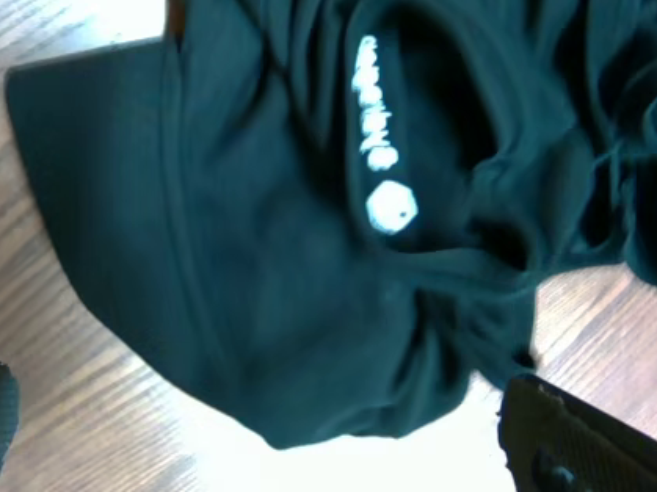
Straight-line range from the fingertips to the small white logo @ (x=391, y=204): 0.13 m.
